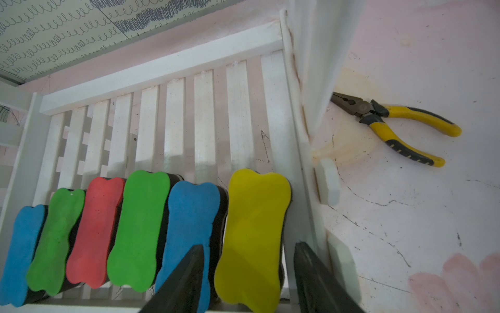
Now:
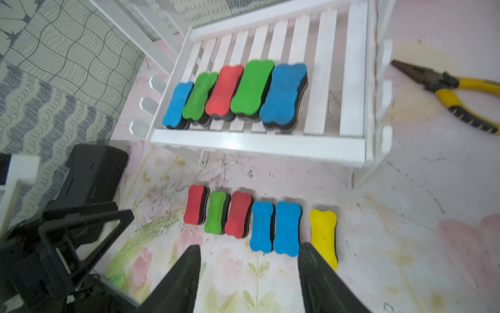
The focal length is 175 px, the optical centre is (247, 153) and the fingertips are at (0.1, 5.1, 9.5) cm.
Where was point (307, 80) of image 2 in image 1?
[226, 200]
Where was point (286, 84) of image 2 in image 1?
[192, 226]
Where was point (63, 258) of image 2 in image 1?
out of view
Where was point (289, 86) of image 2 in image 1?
[198, 229]
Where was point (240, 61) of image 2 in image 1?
[125, 150]
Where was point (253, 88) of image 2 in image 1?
[142, 234]
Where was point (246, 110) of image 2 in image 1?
[134, 284]
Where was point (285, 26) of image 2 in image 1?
[181, 89]
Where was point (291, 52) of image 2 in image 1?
[195, 134]
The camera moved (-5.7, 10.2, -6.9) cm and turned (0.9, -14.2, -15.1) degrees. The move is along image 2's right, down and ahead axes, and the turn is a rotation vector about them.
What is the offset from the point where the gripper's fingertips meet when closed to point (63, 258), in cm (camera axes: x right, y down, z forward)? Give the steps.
In image 1: out of view, so can't triangulate
Depth ≈ 17.2 cm
Right of the camera ≈ -18.1 cm
Down from the camera ≈ 9.7 cm
Offset = (right, down, depth) - fingertips = (-18.1, 9.7, 17.2) - (0.1, 5.1, 9.5) = (-18.2, 4.6, 7.7) cm
Would closing now pinch that exact spot? no
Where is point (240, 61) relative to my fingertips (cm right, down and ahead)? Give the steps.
In image 1: (125, 150)
Lens distortion: small, but non-square pixels can throw off triangulation
Depth ≈ 25.7 cm
Right of the camera ≈ -1.0 cm
Down from the camera ≈ -12.5 cm
Offset = (right, down, depth) - fingertips = (-1.0, -12.5, 25.7) - (0.1, 5.1, 9.5) = (-1.1, -17.6, 16.2) cm
Would closing now pinch that exact spot? no
